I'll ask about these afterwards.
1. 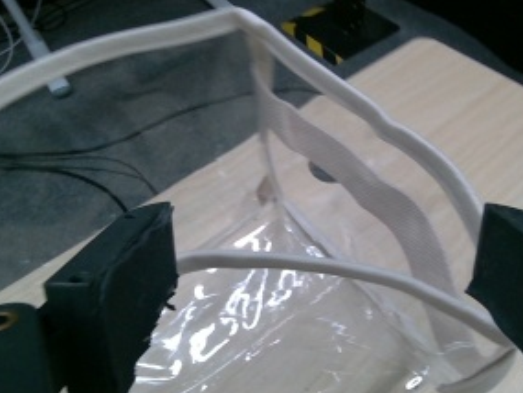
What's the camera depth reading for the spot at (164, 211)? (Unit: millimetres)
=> 92mm
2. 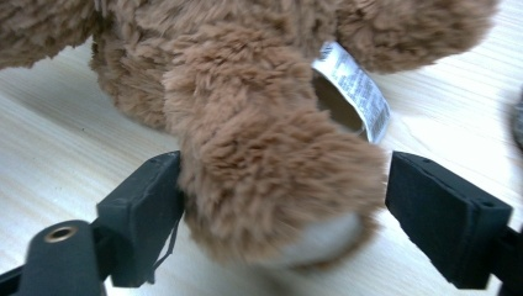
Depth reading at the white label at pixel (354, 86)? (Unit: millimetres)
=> 142mm
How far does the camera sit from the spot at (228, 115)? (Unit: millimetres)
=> 86mm
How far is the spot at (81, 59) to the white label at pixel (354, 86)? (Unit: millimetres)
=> 191mm
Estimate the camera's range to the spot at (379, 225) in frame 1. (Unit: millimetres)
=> 358mm
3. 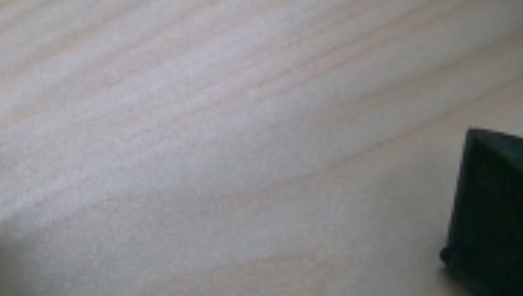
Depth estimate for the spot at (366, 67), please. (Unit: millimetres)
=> 126mm
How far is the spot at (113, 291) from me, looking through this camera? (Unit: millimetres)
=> 100mm
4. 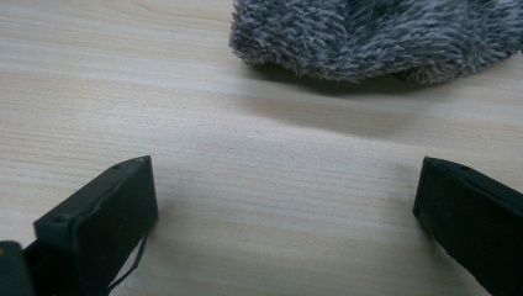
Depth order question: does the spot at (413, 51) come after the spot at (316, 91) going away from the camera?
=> no
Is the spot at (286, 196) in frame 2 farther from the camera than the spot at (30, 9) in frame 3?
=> no
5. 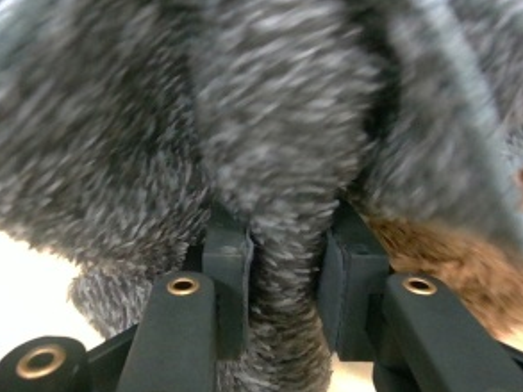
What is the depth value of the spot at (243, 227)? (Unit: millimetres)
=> 87mm
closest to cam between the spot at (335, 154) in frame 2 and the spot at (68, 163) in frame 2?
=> the spot at (335, 154) in frame 2
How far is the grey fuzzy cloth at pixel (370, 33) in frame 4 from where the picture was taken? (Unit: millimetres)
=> 107mm
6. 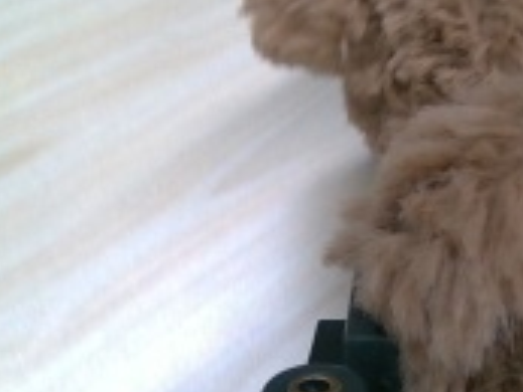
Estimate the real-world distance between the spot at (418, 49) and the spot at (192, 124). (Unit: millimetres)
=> 124mm
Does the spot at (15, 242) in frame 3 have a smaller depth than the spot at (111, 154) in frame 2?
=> yes
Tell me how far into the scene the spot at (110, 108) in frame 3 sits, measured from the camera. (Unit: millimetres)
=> 115mm
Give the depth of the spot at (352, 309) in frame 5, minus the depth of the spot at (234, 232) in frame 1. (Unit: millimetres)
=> -290mm
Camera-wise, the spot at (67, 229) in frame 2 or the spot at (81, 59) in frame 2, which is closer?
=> the spot at (67, 229) in frame 2
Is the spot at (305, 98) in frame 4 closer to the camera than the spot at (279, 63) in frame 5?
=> no
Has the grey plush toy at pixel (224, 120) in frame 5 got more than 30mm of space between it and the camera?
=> yes
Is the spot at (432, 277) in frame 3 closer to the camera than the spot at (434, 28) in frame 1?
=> yes
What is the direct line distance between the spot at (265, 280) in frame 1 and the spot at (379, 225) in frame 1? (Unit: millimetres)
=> 116mm
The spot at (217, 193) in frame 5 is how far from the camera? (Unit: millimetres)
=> 91mm
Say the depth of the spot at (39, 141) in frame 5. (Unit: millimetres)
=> 70mm
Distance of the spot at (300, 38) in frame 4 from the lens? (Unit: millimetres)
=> 102mm
